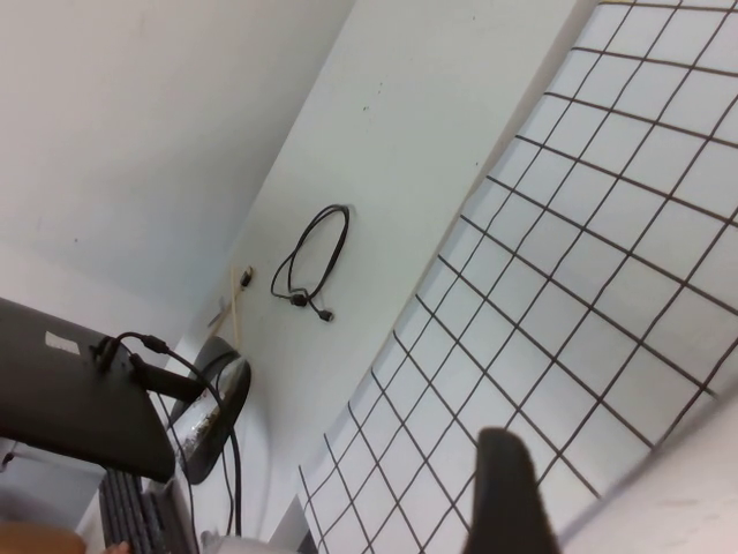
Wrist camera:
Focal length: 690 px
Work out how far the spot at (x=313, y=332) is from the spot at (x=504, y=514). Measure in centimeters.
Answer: 67.0 cm
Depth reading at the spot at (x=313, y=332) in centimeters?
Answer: 75.1 cm
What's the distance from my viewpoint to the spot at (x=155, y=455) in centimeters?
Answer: 65.6 cm
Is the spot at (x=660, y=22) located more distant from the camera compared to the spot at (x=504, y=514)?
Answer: yes
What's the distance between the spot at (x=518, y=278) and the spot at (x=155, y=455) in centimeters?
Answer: 38.1 cm
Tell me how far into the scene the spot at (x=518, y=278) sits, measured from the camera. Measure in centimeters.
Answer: 49.8 cm
